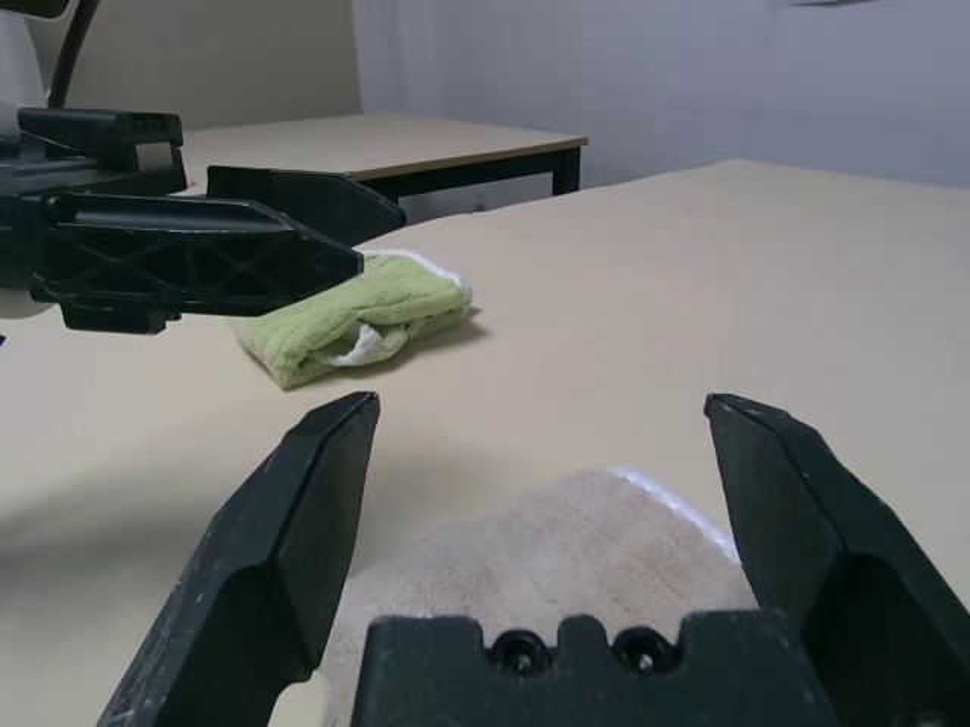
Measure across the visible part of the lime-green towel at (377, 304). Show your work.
Physical size: about 15.1 cm
Endpoints: (263, 361), (444, 271)
Size in the image = sqrt((444 - 263)^2 + (361 - 271)^2) = 202 px
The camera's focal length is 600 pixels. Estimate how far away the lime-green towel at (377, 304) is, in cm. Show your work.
Depth = focal length * physical size / size in the image = 600 * 15.1 / 202 = 44.9 cm
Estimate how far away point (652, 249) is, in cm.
65.8
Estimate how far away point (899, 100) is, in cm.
108.4
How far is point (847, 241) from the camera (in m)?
0.66
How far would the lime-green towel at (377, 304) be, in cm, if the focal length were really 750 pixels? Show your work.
Depth = focal length * physical size / size in the image = 750 * 15.1 / 202 = 56.1 cm
